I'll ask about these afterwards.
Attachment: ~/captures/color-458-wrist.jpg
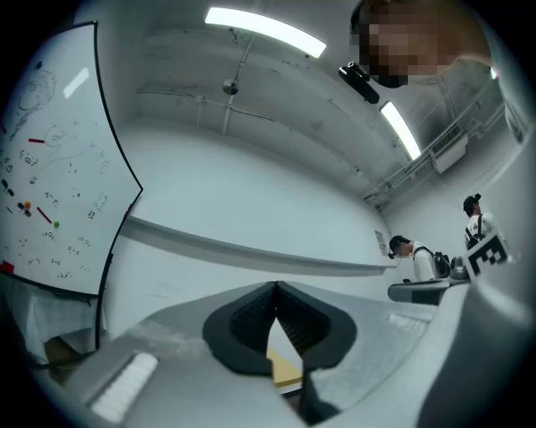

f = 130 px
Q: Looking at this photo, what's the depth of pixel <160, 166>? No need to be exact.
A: about 1.0 m
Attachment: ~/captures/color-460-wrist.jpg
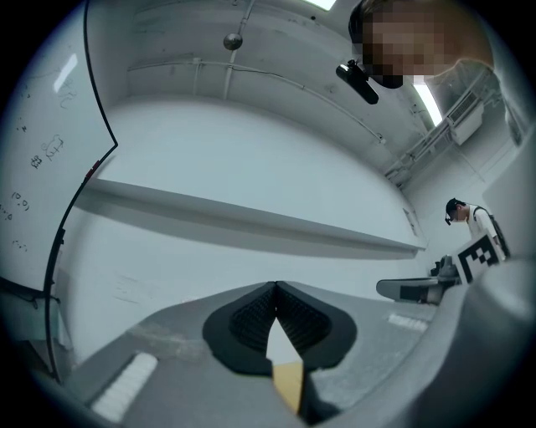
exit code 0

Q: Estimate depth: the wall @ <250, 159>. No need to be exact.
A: about 0.7 m
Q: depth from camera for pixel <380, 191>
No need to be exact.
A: about 1.4 m
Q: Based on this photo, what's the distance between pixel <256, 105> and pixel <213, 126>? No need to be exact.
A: about 0.9 m
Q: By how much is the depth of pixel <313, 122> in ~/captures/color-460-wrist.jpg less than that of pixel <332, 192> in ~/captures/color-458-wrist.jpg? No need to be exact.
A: 0.5 m
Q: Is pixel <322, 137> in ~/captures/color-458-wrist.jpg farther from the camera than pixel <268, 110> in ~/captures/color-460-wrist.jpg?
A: yes
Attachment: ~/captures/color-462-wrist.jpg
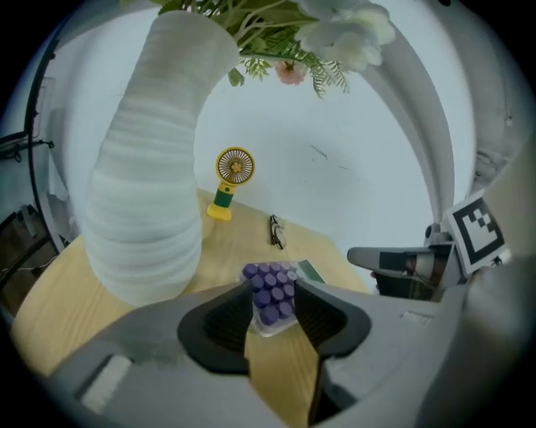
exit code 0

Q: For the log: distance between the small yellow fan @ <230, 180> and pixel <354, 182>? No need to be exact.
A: about 0.4 m
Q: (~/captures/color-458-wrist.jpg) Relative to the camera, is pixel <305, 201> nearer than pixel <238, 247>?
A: no
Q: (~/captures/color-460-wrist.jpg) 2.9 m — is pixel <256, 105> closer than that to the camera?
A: yes
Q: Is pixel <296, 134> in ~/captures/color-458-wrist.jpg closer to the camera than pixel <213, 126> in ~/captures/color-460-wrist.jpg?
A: no
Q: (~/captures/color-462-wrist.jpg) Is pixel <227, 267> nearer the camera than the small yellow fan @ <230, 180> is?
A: yes
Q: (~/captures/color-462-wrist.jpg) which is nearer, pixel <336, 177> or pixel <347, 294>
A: pixel <347, 294>
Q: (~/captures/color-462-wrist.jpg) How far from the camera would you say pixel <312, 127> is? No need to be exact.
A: about 0.3 m
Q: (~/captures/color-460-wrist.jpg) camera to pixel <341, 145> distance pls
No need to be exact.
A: about 1.6 m
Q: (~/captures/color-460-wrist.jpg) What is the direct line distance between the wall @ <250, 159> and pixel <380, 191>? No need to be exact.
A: about 1.7 m
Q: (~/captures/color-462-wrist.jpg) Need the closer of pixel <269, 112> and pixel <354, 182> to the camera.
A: pixel <269, 112>
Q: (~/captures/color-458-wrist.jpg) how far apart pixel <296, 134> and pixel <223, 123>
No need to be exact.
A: about 1.0 m
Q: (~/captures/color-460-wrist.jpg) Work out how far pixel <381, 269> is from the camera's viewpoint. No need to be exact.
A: about 0.9 m
